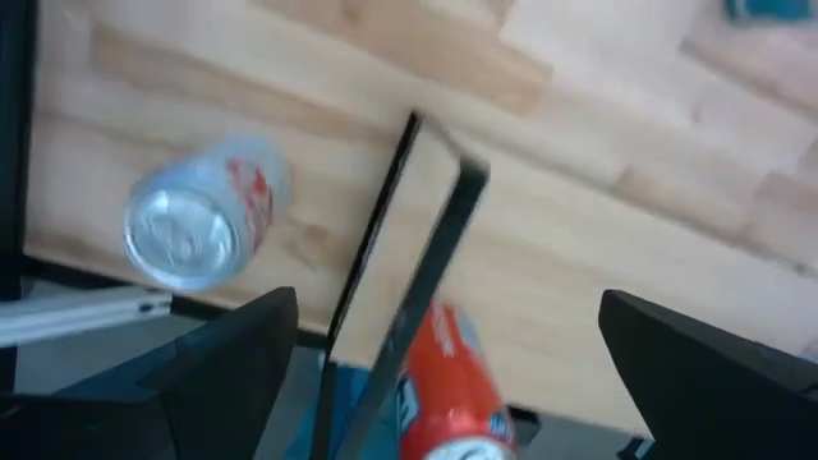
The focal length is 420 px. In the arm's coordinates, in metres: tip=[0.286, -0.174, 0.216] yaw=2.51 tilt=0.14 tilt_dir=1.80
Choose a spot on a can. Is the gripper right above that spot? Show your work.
Can: at (206, 205)
Spot straight below the gripper: (395, 133)
Error right in the image ≈ -0.097 m
Error up in the image ≈ -0.006 m
Image right, in the arm's axes = (cos(yaw), sin(yaw)) = (cos(2.51), sin(2.51)) = (-0.807, 0.590)
Image up, in the arm's axes = (-sin(yaw), cos(yaw)) = (-0.590, -0.807)
Move = error right × image right + error up × image up = -0.097 × (-0.807, 0.590) + (-0.006) × (-0.590, -0.807) = (0.082, -0.052) m
Goal = tip + move = (0.286, -0.174) + (0.082, -0.052) = (0.368, -0.226) m
Length of the move = √(0.082² + (-0.052)²) = 0.097 m
Lined up (within 0.02 m)? 0.097 ≥ 0.02, so no
